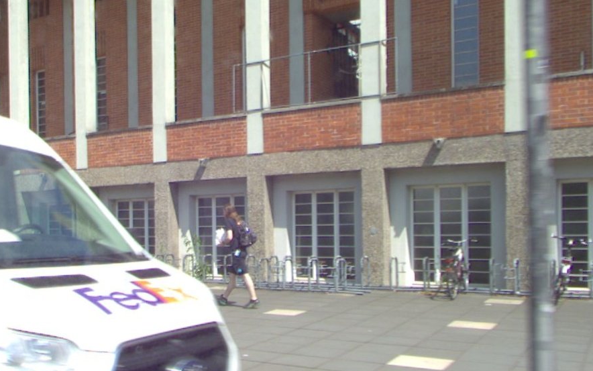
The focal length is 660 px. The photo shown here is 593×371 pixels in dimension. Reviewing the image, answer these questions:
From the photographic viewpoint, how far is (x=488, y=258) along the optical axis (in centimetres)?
1536

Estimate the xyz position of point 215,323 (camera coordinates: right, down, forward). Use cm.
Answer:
(-40, 66, 326)

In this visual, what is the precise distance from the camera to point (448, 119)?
14.9m

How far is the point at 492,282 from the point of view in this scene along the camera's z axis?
13.5m

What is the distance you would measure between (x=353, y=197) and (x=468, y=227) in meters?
2.67

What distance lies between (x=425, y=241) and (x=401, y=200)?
106cm

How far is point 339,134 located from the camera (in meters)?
15.9

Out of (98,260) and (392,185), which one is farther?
(392,185)

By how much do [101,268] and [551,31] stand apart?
108 inches

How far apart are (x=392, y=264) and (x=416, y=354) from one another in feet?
20.1

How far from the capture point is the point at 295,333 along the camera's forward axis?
9282 mm

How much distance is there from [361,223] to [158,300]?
43.6 ft

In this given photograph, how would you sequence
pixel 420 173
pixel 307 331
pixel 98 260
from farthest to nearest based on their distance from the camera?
pixel 420 173
pixel 307 331
pixel 98 260

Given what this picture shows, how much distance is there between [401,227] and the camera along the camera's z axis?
51.6ft

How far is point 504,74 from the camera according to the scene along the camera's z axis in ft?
56.0

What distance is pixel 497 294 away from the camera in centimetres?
1344

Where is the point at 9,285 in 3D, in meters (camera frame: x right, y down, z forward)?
(-1.18, 0.39, 2.55)

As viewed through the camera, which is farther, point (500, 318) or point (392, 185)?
point (392, 185)

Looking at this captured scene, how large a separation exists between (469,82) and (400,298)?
6760mm

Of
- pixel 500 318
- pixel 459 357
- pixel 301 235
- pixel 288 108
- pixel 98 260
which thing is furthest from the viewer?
pixel 288 108

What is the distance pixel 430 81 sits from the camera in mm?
17746

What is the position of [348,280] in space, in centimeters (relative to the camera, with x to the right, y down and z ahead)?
(121, 224, 1643)

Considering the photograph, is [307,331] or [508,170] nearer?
[307,331]
